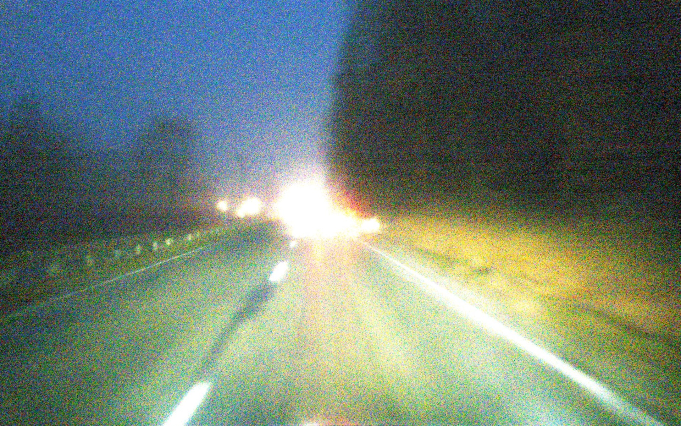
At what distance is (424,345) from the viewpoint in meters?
7.07

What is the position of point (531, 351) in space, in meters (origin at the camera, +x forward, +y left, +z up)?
(6.83, -2.22, -1.61)

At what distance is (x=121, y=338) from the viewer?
7299 mm

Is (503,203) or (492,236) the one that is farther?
(503,203)

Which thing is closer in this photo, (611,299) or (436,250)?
(611,299)

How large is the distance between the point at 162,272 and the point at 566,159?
11.6 meters

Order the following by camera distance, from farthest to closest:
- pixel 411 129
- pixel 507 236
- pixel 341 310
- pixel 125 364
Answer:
pixel 411 129
pixel 507 236
pixel 341 310
pixel 125 364

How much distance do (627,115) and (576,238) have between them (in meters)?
4.27

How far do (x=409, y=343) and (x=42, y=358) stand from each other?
4.24 metres

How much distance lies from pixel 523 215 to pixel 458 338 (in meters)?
12.4

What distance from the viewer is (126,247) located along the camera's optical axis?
16.0 metres

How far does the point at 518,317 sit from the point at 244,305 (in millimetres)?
4543

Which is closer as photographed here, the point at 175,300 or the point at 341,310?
the point at 341,310

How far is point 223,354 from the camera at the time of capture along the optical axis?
21.6 ft

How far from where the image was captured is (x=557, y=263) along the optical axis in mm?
11815

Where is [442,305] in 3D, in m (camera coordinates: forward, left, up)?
(10.38, -1.74, -1.66)

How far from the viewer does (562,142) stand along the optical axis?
1648 cm

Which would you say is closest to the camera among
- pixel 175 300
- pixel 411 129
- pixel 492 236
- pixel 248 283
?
pixel 175 300

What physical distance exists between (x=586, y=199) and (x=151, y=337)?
12380 millimetres

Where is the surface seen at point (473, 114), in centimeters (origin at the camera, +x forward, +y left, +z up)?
(2647, -590, 419)

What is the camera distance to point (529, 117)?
19.3 m

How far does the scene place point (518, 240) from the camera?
51.4ft

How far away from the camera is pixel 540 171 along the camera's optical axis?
19598mm
